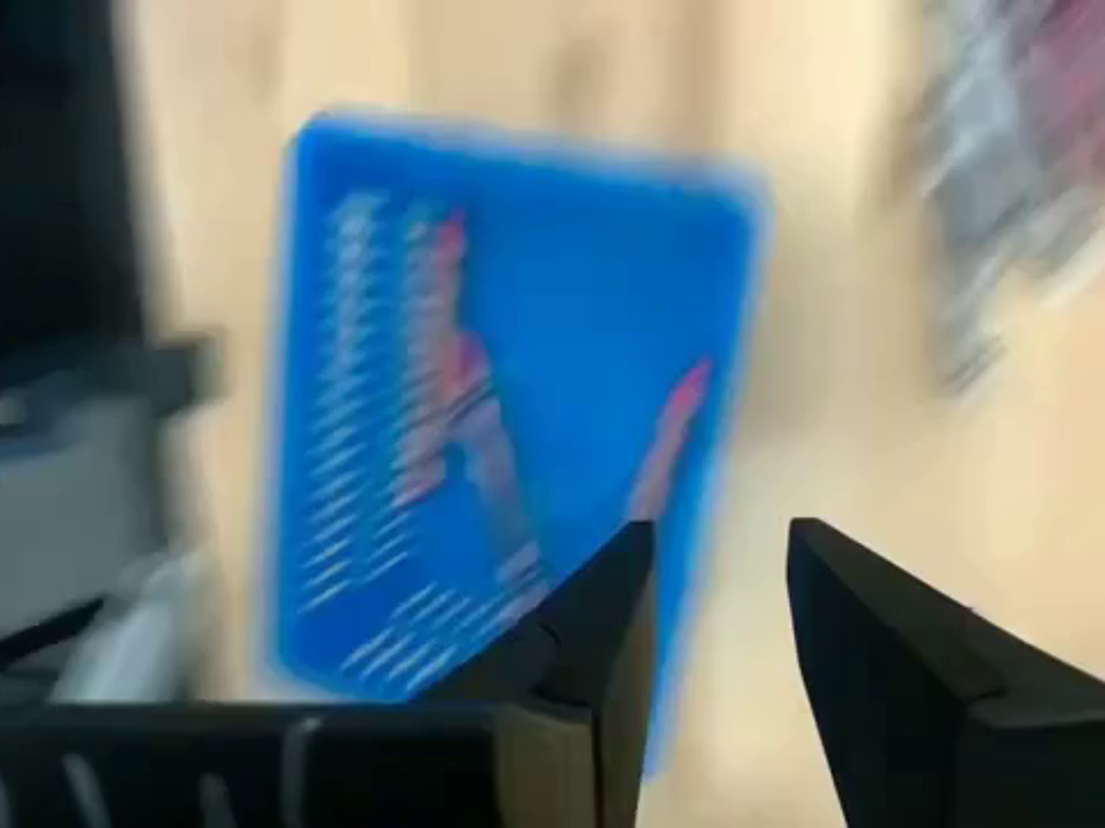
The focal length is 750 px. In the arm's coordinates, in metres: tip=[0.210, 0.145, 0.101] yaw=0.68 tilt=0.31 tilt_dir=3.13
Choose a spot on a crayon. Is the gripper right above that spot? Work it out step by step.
Crayon: at (671, 438)
Where the gripper would land: (792, 421)
Error right in the picture: about -0.034 m
Error up in the picture: about -0.006 m
Picture right, in the arm's axes = (cos(yaw), sin(yaw)) = (cos(0.68), sin(0.68)) = (0.778, 0.629)
Picture up, in the arm's axes = (-sin(yaw), cos(yaw)) = (-0.629, 0.778)
Move = error right * picture right + error up * picture up = -0.034 * (0.778, 0.629) + (-0.006) * (-0.629, 0.778) = (-0.023, -0.026) m
Goal = tip + move = (0.210, 0.145) + (-0.023, -0.026) = (0.187, 0.119) m
Length of the move = sqrt((-0.023)^2 + (-0.026)^2) = 0.035 m
Lined up (within 0.02 m)? 0.035 >= 0.02, so no
